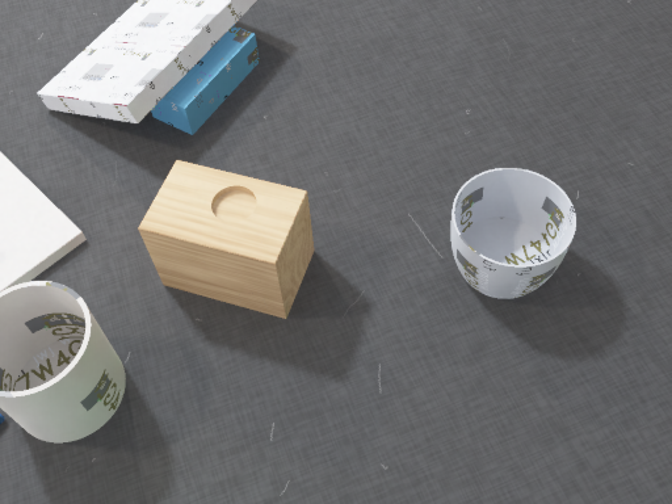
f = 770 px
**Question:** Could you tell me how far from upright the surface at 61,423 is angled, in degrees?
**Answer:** 1

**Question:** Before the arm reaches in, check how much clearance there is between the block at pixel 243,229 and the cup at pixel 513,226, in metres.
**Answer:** 0.08

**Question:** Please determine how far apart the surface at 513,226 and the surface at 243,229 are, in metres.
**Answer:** 0.17

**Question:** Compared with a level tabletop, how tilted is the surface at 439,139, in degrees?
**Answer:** 0

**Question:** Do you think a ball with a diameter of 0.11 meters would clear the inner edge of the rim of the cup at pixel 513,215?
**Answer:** no

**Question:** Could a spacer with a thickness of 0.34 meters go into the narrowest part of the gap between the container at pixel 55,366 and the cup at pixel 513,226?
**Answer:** no

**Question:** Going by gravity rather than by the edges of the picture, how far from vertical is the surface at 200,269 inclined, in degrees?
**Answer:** 0

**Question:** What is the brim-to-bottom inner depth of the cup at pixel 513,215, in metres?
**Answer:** 0.04

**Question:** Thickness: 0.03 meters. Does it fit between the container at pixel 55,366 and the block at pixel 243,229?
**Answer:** yes

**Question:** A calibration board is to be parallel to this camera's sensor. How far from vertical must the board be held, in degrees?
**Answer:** 57

